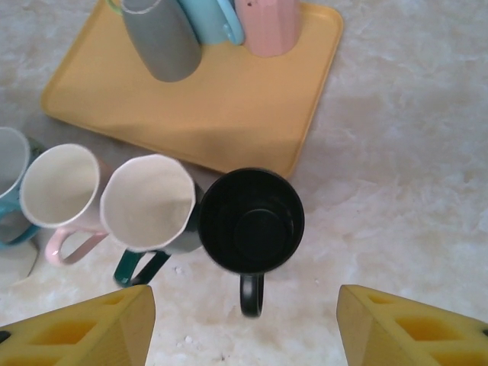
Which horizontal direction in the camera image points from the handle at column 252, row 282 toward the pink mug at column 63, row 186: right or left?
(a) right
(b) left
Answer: (b)
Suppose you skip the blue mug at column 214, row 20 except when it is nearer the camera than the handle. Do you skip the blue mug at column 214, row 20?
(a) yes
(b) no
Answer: (a)
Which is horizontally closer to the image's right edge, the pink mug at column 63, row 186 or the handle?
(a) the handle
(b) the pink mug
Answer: (a)
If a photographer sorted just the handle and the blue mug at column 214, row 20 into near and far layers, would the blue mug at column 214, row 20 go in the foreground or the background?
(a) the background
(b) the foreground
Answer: (a)
